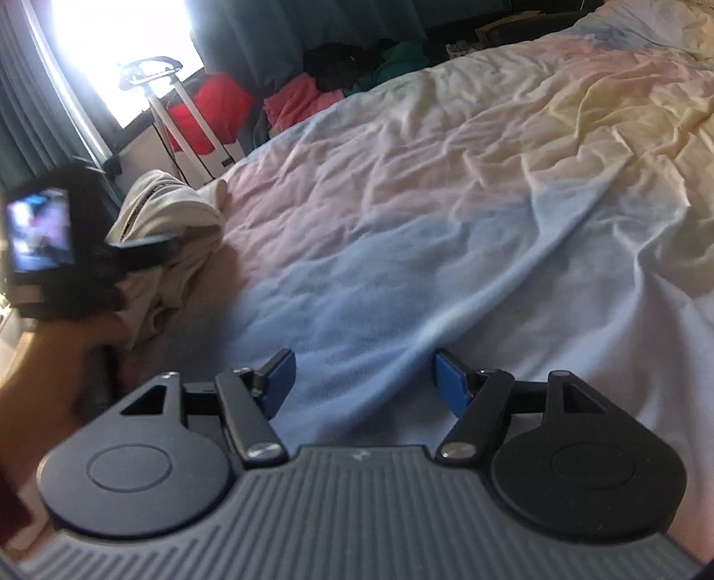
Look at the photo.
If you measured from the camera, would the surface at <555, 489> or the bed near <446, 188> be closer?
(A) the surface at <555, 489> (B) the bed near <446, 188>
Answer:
A
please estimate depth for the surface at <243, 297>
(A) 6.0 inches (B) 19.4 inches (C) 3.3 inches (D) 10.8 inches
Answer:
D
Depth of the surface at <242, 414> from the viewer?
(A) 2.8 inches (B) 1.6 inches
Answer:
A
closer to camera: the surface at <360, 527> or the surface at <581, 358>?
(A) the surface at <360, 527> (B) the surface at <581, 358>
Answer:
A
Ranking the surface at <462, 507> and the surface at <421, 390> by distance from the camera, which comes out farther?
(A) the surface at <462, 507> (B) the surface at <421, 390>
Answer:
B
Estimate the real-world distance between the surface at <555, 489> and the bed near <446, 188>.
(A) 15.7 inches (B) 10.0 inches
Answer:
B
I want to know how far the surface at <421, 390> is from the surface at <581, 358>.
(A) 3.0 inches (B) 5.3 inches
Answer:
A
